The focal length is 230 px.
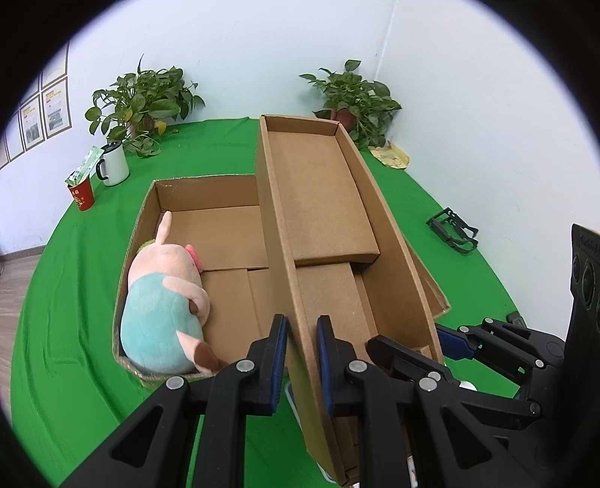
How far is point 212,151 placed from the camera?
0.658 metres

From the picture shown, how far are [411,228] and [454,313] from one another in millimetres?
260

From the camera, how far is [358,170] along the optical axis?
7.05 inches

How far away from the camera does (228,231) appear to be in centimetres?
41.4

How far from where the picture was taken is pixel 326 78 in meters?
0.899

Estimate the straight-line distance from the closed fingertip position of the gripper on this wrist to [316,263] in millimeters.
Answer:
41

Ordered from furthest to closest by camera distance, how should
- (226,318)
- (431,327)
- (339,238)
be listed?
(226,318), (339,238), (431,327)

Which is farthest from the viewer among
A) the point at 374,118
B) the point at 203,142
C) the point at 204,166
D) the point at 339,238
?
the point at 374,118

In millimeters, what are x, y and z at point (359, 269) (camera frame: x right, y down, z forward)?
(44, 8, 178)

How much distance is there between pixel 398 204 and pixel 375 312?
0.563 metres

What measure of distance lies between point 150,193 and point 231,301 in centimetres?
25.1

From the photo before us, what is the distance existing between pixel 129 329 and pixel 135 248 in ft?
0.482

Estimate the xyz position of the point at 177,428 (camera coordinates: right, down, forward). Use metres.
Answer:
(-0.037, 0.049, 0.046)

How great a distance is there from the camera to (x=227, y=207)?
1.498ft

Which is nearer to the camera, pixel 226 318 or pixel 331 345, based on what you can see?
pixel 331 345

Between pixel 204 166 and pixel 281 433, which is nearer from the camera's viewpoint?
pixel 281 433

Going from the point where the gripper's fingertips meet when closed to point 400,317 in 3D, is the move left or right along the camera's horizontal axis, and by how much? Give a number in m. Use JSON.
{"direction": "right", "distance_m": 0.066}

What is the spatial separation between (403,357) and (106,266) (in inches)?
18.35

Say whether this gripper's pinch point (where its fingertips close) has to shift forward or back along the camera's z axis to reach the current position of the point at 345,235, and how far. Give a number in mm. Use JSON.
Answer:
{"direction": "forward", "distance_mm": 29}

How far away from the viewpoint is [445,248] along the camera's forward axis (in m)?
0.536

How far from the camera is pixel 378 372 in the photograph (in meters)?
0.071

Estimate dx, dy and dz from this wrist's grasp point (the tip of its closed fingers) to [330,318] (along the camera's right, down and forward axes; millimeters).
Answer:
(18, 2, 10)

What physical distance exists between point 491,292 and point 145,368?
719 mm

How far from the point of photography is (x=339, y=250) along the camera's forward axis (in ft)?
0.505

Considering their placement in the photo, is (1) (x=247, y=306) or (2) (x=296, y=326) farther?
(1) (x=247, y=306)

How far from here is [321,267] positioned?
15.6 centimetres

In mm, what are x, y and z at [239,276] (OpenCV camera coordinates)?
(-101, 26, 354)
